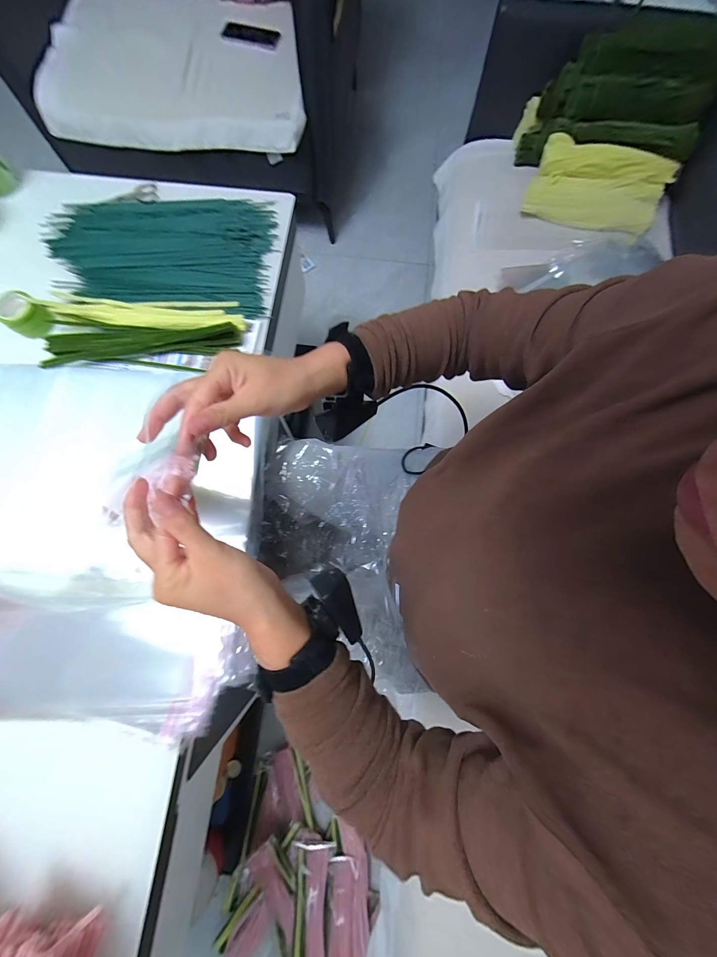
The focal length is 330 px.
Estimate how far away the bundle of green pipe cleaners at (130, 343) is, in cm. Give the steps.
Opposite edges: (46, 349), (241, 334)
Real span ≈ 31.2 cm
Apparent span = √((241 − 46)² + (349 − 334)²) = 196 px
Distance from the camera = focal length × real span ÷ apparent span = 330 × 31.2 ÷ 196 = 52.5 cm
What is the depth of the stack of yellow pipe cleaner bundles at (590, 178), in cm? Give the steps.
Opposite edges: (535, 173), (660, 201)
Real span ≈ 30.6 cm
Apparent span = √((660 − 535)² + (201 − 173)²) = 128 px
Distance from the camera = focal length × real span ÷ apparent span = 330 × 30.6 ÷ 128 = 78.9 cm
